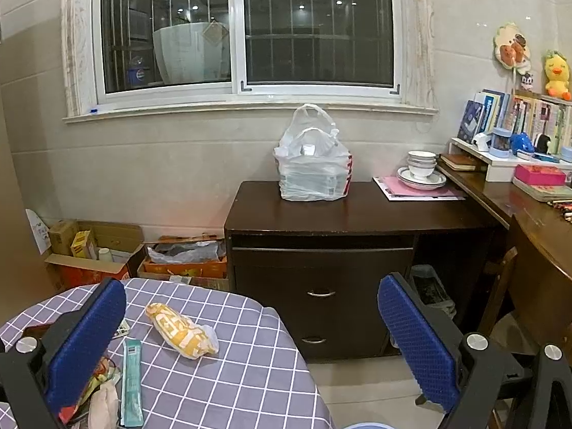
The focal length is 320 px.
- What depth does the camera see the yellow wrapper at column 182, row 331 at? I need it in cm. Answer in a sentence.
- The estimated depth of the yellow wrapper at column 182, row 331 from the camera is 40.9 cm.
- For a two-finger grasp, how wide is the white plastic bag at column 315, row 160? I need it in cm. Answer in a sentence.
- To fit around the white plastic bag at column 315, row 160, the fingers should spread 24.7 cm.
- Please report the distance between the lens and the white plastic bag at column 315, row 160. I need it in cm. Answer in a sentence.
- The distance from the camera to the white plastic bag at column 315, row 160 is 99.4 cm.
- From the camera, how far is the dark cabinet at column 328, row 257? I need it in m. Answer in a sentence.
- The dark cabinet at column 328, row 257 sits 0.879 m from the camera.
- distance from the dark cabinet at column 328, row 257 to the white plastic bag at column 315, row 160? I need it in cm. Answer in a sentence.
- The distance separating the dark cabinet at column 328, row 257 and the white plastic bag at column 315, row 160 is roughly 31.1 cm.
